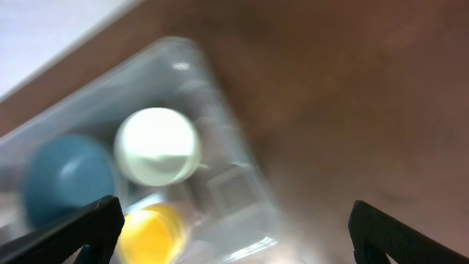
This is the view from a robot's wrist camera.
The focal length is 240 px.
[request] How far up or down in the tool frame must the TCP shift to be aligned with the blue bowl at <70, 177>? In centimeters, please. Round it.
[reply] 17 down
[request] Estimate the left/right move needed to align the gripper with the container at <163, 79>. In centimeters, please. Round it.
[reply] 13 to the left
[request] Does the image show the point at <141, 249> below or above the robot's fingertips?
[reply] below
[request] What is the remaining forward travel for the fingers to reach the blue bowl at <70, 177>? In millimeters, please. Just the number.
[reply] 266
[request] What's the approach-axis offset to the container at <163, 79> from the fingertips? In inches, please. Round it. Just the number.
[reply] 15
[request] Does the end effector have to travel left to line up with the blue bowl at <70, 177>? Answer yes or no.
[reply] yes
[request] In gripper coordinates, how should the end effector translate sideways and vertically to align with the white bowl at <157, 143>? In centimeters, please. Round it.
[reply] 13 to the left, then 11 down
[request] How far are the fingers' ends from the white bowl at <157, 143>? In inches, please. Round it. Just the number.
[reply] 13
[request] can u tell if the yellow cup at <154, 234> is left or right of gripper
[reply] left
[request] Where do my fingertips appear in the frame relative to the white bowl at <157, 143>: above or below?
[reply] below
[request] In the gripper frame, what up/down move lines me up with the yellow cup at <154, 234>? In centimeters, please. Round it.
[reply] 17 down
